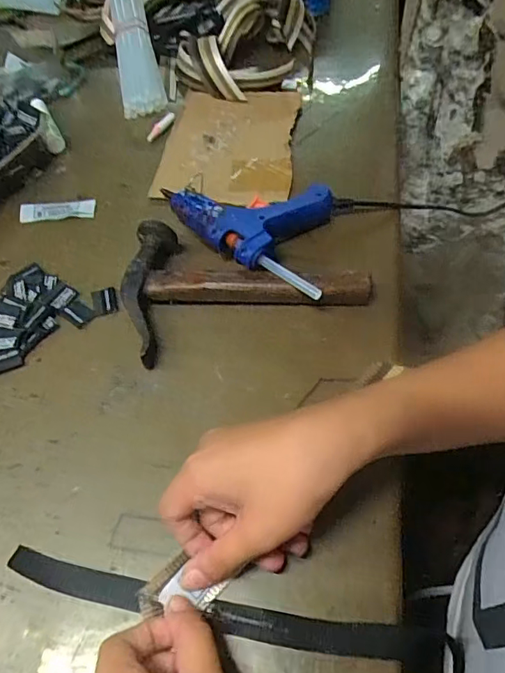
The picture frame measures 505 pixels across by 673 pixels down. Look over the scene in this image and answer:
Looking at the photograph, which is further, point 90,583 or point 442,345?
point 442,345

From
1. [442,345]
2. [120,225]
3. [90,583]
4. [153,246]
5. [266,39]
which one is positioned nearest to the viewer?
[90,583]

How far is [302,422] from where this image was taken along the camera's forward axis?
25.3cm

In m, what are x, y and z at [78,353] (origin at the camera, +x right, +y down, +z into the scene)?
(-0.129, 0.013, 0.373)

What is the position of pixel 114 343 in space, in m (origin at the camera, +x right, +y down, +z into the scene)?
(-0.103, 0.005, 0.376)

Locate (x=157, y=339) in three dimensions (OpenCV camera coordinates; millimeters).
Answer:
(-70, 2, 373)

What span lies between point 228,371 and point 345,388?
0.08 m

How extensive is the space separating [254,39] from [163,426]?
49.4cm

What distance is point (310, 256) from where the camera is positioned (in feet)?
1.36

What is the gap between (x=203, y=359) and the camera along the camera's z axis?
36.5cm

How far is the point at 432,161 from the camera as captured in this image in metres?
0.56

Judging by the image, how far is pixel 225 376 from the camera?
1.164ft

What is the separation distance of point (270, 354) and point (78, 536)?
0.17 meters

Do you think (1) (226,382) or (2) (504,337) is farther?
(1) (226,382)

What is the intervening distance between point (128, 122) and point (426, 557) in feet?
1.66

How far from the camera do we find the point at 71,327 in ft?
1.27

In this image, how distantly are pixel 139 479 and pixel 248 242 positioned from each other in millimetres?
190

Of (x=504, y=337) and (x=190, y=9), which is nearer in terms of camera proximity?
(x=504, y=337)

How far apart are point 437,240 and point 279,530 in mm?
485

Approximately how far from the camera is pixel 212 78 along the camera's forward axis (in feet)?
1.76

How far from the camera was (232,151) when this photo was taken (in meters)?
0.49

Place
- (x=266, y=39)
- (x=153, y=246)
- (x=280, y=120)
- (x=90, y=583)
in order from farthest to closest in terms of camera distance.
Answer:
(x=266, y=39)
(x=280, y=120)
(x=153, y=246)
(x=90, y=583)

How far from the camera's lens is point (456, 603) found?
342 millimetres
